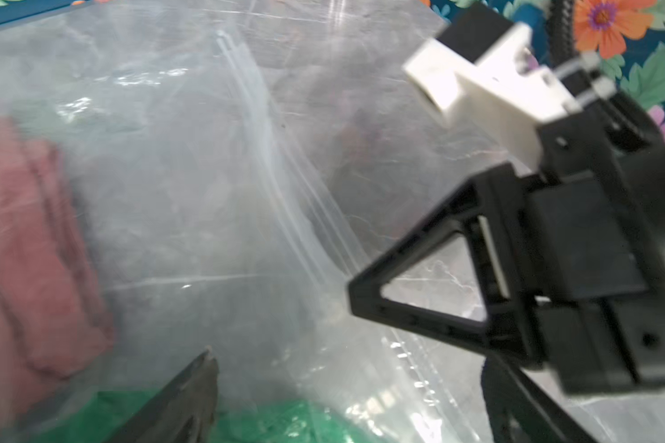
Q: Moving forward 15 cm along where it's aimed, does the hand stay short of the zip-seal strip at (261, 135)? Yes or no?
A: Yes.
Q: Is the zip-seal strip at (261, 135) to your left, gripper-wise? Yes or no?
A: Yes.
